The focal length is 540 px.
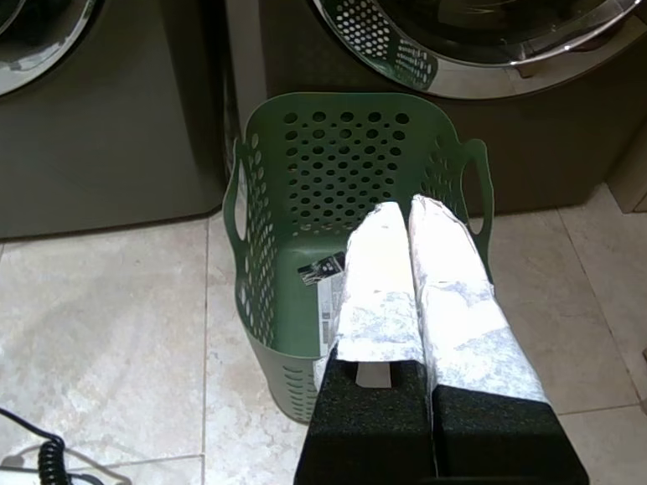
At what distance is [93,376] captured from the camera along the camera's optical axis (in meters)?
0.829

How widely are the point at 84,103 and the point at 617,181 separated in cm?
94.0

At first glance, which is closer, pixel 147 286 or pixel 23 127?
pixel 23 127

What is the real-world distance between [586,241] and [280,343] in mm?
599

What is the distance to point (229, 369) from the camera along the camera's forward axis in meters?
0.837

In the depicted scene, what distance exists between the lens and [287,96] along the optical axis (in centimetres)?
73.0

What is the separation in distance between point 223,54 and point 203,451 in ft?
1.829

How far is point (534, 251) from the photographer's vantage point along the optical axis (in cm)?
96.7

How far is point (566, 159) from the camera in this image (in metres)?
0.893

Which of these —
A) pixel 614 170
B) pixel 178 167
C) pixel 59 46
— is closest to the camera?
pixel 59 46

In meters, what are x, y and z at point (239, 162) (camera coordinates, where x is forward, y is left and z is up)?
(0.643, 0.099, 0.095)

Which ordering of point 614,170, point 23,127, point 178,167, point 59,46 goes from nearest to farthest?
point 59,46
point 23,127
point 178,167
point 614,170

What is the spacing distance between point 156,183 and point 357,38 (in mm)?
423

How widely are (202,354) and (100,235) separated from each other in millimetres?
304

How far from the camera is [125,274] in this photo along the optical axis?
93.2 cm

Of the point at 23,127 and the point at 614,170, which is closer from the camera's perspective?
the point at 23,127

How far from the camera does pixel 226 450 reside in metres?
0.765

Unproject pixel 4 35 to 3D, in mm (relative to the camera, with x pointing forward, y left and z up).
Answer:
(653, 375, 244)

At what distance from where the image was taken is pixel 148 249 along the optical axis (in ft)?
3.154

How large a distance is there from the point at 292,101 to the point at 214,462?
509 mm

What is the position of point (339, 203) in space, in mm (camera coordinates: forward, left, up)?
(901, -27, 66)

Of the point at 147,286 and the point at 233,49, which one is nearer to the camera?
the point at 233,49

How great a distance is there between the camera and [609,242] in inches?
38.53
